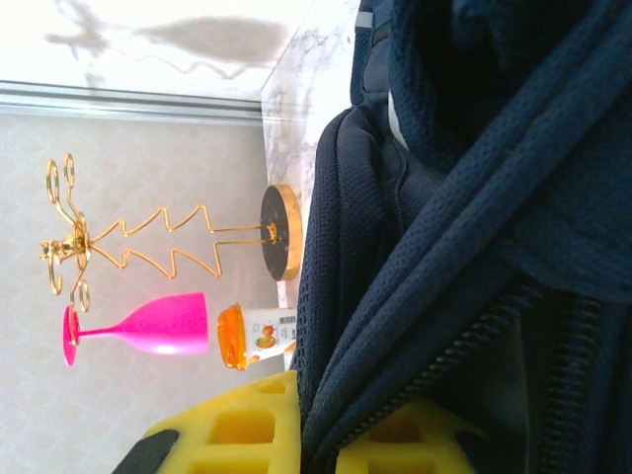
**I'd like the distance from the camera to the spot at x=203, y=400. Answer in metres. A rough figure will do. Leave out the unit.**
0.69

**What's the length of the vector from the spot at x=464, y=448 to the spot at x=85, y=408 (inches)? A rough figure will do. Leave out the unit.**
28

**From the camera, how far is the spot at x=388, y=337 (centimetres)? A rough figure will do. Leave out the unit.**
6

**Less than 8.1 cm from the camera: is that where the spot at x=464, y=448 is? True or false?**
true

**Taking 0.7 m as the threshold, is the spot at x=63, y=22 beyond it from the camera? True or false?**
false

